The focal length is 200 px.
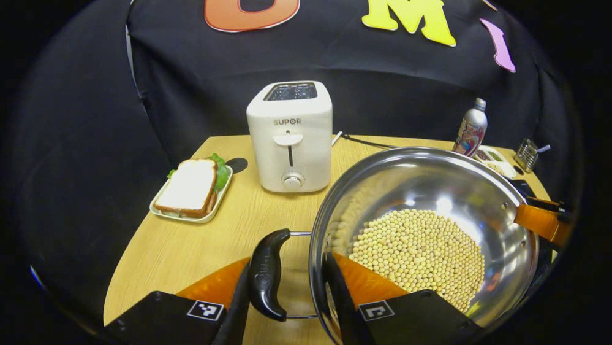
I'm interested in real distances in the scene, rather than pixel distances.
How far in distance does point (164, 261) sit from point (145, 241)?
2.58 inches

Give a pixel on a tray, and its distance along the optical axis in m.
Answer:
[208,217], 0.260 m

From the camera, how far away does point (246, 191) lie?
0.330m

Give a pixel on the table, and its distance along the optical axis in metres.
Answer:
(176, 252), 0.216 metres

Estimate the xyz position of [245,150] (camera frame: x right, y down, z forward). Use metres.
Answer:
(-0.143, -0.059, 0.446)

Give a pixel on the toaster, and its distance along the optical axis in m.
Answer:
[291, 134], 0.247 m

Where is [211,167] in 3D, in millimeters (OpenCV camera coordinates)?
(-168, -10, 322)

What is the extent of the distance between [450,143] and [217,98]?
705 mm

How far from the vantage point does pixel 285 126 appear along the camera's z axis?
0.786 ft

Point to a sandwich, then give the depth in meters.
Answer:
(190, 187), 0.282 meters

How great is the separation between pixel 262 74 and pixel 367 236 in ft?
1.658

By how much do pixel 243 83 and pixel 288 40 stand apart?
0.612 ft

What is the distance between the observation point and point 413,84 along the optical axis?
474 mm

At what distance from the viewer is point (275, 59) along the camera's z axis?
17.60 inches

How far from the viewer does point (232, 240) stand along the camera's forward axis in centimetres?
24.5

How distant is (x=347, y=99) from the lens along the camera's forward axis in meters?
0.525

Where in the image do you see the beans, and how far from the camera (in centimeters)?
(418,255), 17.1 centimeters

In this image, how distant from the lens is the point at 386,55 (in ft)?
1.438

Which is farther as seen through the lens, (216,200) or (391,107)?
(391,107)

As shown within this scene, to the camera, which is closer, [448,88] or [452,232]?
[452,232]

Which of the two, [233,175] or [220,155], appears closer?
[233,175]

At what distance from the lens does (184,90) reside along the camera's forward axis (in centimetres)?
45.4
